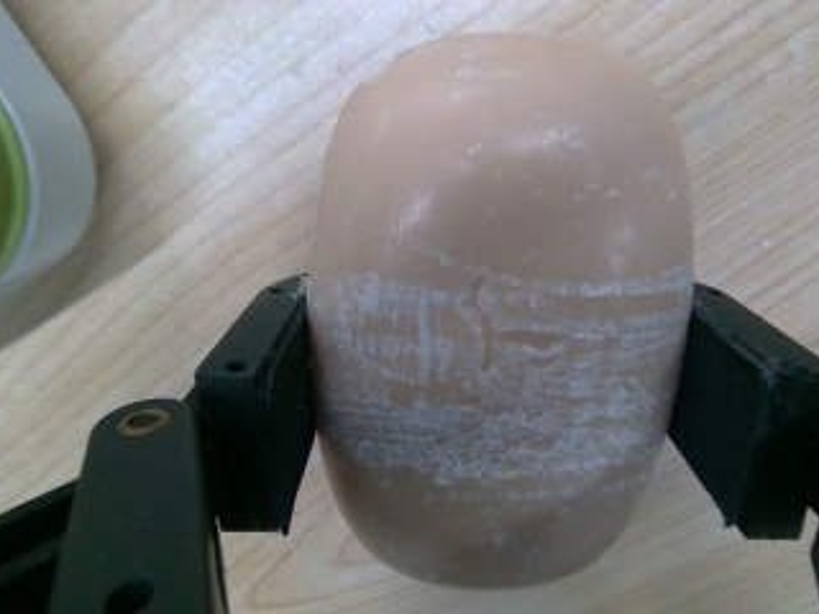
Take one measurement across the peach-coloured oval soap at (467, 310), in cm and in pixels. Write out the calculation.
Actual size ~ 5.3 cm
Edge pixels: (310, 310), (687, 310)
Apparent size = 687 - 310 = 377 px
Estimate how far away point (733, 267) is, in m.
0.119
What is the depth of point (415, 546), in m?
0.083
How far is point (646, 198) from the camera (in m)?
0.072
